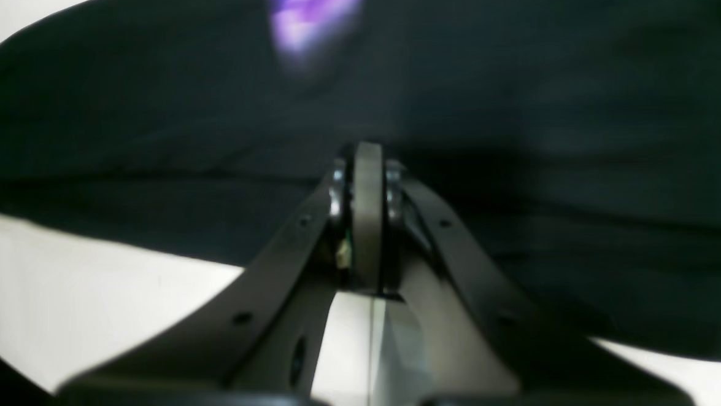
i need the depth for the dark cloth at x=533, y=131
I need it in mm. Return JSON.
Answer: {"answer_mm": 148}
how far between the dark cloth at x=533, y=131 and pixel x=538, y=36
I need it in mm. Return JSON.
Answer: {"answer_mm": 47}
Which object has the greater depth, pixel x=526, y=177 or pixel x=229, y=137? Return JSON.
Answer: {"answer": "pixel x=229, y=137"}
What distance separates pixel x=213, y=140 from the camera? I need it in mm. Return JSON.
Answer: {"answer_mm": 186}
